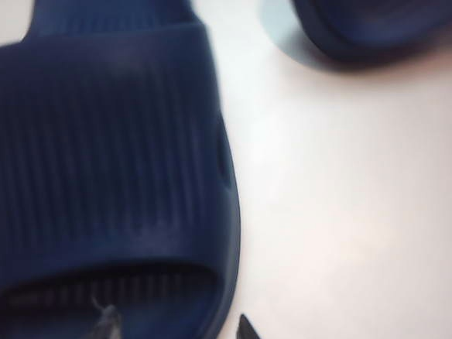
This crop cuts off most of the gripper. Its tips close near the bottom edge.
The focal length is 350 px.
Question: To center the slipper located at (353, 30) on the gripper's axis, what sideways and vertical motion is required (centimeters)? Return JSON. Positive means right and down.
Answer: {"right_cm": 9.5, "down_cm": -5.8}

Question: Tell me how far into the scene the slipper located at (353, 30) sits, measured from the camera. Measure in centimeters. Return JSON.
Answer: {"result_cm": 21.6}

